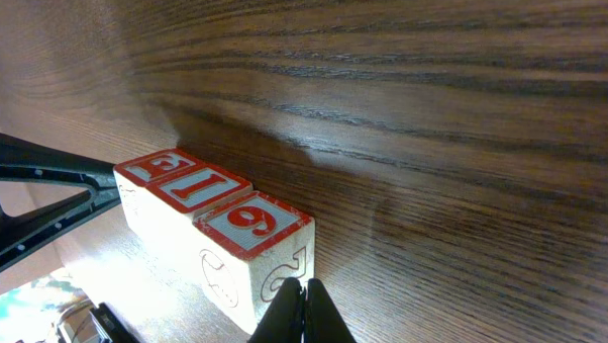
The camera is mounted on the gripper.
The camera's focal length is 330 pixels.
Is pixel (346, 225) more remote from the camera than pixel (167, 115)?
No.
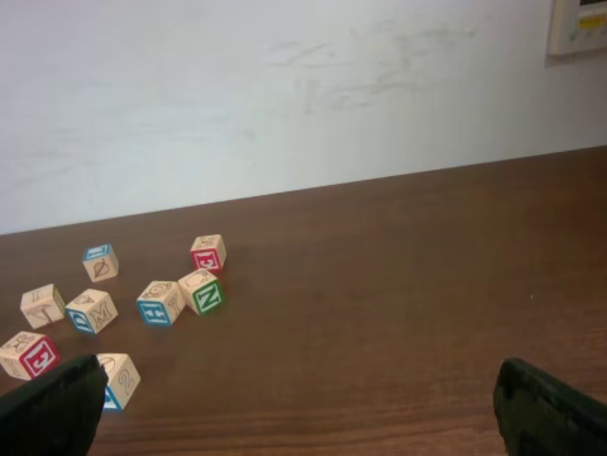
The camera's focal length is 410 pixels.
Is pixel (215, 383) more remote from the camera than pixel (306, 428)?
Yes.
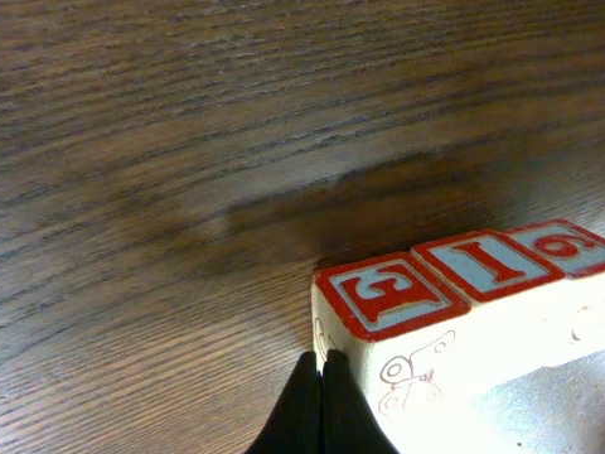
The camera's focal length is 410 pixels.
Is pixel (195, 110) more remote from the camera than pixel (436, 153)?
No.
